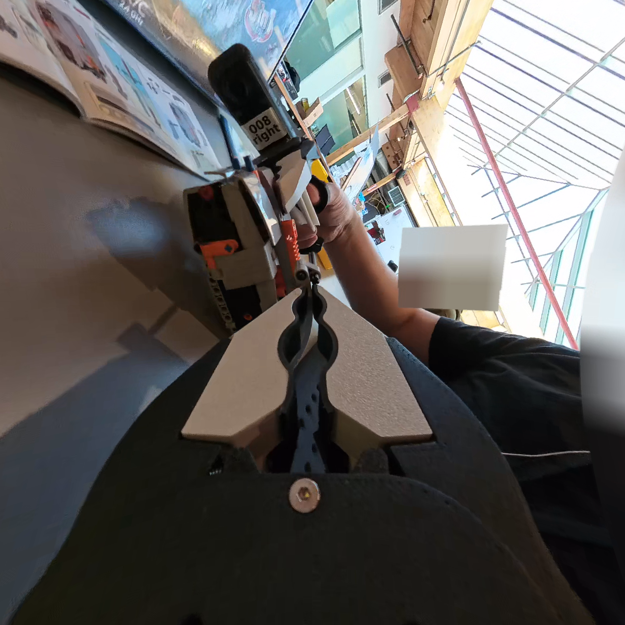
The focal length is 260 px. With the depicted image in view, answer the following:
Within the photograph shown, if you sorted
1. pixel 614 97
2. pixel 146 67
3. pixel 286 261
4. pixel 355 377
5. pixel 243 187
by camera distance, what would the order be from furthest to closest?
pixel 614 97, pixel 146 67, pixel 286 261, pixel 243 187, pixel 355 377

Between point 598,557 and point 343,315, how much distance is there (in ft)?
0.918

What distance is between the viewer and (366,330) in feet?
0.328

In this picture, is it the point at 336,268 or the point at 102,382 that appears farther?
the point at 336,268

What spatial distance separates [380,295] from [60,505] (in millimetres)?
370

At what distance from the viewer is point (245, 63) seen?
0.228 m

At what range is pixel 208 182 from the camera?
0.300 metres

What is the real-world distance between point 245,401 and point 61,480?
0.265ft

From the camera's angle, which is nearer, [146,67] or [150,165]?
[150,165]

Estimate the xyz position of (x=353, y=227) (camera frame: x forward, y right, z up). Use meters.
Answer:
(0.348, 0.055, 0.114)

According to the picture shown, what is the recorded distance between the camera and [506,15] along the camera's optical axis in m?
4.259

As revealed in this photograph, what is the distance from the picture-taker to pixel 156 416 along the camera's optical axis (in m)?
0.069

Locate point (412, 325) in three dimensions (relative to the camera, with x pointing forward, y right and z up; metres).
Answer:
(0.417, 0.159, -0.020)

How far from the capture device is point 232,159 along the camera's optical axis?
1.298 feet

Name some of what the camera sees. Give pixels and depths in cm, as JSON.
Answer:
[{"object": "bench", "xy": [67, 236], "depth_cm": 13.2}, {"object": "small grey pin", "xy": [306, 270], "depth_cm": 13.8}]

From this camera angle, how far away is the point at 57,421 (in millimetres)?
99

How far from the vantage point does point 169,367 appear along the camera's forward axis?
0.494 feet

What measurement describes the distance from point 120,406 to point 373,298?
1.103ft
